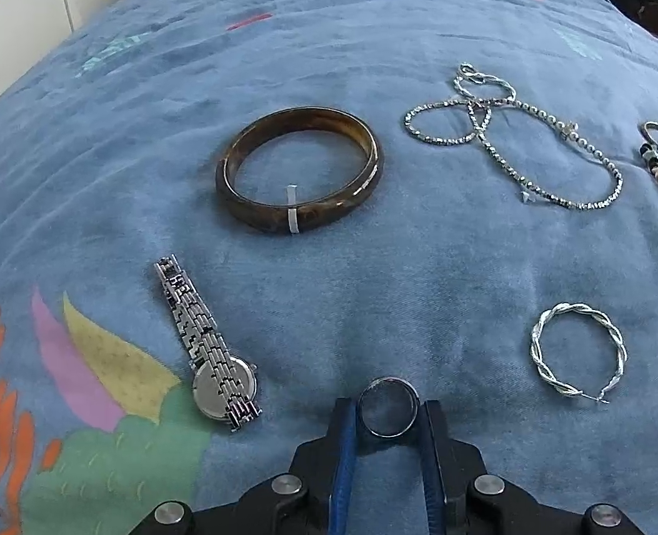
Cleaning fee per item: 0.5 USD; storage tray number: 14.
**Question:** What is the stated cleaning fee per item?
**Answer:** The stated cleaning fee is 0.5 USD per item.

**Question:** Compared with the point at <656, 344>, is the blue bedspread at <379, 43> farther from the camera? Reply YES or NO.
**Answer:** YES

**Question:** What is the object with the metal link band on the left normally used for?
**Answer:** Telling the time

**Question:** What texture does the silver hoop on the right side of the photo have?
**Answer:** The silver hoop has a twisted, rope-like texture.

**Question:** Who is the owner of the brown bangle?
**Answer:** The photo does not show who owns the brown bangle, so I cannot tell.

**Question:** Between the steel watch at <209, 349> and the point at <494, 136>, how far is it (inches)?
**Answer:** 6.6 in

